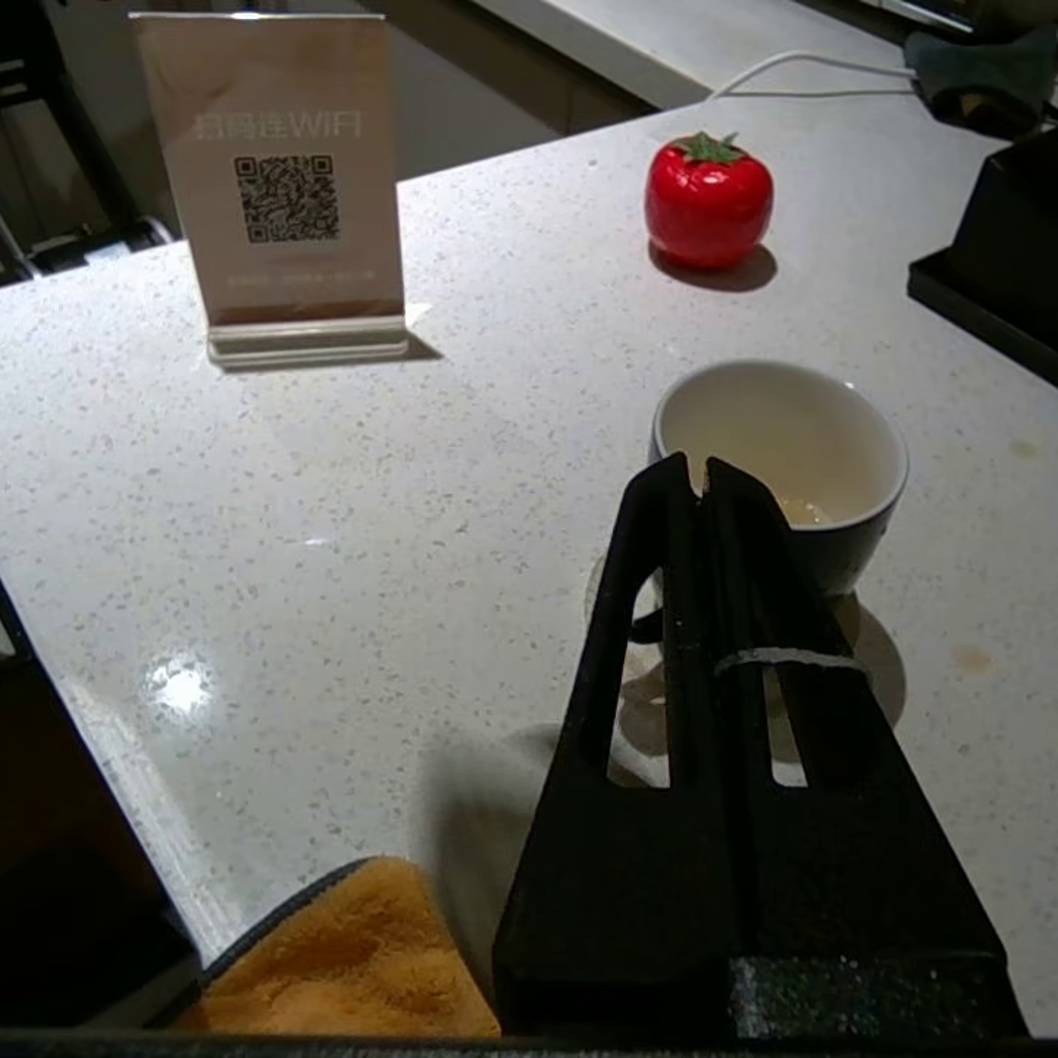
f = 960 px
If the QR sign stays put and the cup is nudged sideways toward it, is the cup nudged left or right?
[1] right
[2] left
Answer: [2] left
If rows were numbered upward starting from the bottom edge, which of the cup or the QR sign would be in a lower-numbered row?
[1] the QR sign
[2] the cup
Answer: [2] the cup
Suppose a caption reads 'the QR sign appears on the right side of the cup'. Is the caption in error?
[1] no
[2] yes
Answer: [2] yes
If the picture loses rows of pixels from its top, does the cup outlast the QR sign?
[1] no
[2] yes
Answer: [2] yes
